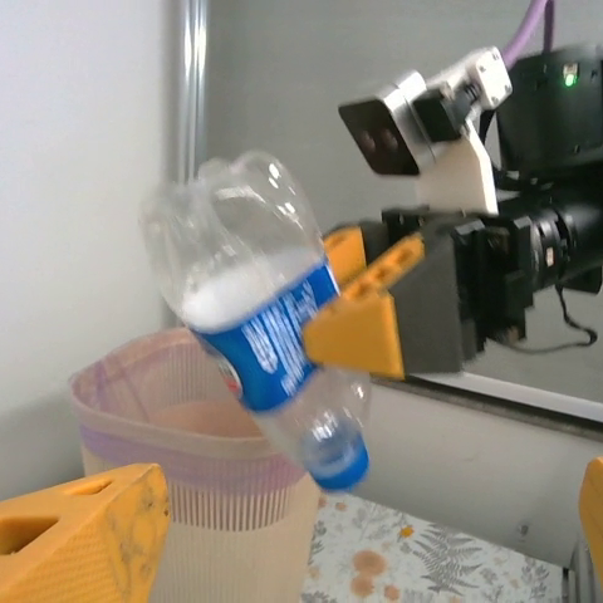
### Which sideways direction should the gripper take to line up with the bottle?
Left.

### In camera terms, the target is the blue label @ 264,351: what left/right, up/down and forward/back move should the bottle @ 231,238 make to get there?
1.4 centimeters to the right, 4.4 centimeters down and 0.5 centimeters back.

